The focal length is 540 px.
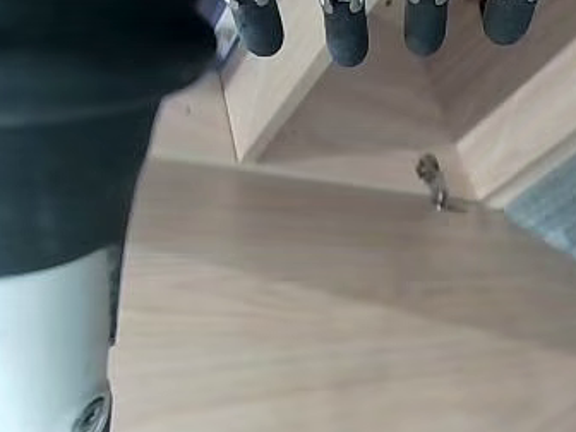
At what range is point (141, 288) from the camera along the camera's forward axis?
39.5 cm

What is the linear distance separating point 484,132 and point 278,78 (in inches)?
14.73

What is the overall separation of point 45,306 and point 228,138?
0.478 m

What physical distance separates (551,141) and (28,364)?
2.326 ft

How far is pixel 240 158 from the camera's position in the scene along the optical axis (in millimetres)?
508

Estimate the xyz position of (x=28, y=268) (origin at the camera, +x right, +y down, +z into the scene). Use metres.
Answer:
(-0.022, 0.004, 0.048)

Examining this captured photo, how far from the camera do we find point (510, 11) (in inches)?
6.16

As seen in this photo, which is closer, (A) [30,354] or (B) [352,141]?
(A) [30,354]

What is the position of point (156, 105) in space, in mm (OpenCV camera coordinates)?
(-15, -13, 61)

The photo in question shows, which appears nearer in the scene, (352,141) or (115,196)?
(115,196)

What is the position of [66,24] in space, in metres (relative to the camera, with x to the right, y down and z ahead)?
(-0.019, -0.016, 0.046)

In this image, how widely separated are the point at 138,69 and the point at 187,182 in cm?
42.2

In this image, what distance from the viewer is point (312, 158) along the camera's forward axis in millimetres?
563

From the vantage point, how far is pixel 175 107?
1.657 ft

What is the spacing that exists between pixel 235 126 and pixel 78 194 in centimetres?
48.5

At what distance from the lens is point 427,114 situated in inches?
28.75

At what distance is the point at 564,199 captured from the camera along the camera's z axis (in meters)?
0.689

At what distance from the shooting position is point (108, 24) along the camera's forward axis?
0.049m

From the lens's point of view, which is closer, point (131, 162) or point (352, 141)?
point (131, 162)

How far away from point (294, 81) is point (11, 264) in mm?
419

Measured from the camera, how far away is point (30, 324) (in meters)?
0.050
